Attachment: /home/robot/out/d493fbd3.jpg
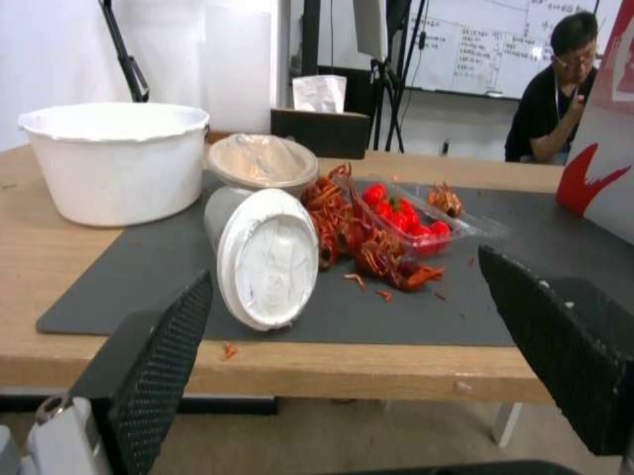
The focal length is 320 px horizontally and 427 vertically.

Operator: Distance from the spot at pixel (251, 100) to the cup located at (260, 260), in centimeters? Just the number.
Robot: 60.7
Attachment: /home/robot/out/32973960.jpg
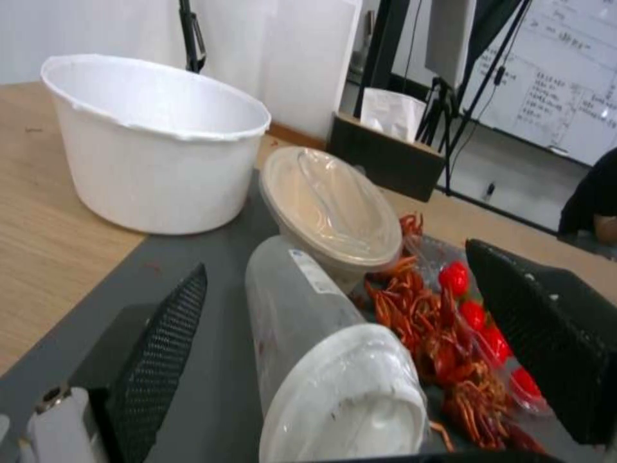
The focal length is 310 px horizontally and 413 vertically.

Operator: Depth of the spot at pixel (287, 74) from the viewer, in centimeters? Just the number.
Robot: 70.6
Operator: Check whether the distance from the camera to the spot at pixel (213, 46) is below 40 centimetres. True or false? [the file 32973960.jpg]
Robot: False.
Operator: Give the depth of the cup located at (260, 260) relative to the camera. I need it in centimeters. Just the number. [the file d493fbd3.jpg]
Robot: 24.5
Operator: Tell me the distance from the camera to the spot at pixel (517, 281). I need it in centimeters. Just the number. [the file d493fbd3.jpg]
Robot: 9.5
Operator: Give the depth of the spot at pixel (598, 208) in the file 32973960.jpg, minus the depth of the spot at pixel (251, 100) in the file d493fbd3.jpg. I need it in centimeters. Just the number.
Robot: 98.1
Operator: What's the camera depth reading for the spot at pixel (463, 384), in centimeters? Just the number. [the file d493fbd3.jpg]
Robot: 24.9
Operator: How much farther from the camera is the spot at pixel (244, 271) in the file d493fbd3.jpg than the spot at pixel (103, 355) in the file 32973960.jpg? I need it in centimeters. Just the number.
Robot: 16.2
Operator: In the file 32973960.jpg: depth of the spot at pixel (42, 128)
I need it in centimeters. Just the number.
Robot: 42.8
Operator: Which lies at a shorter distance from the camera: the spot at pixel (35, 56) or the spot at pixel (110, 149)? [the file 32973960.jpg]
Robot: spot at pixel (110, 149)
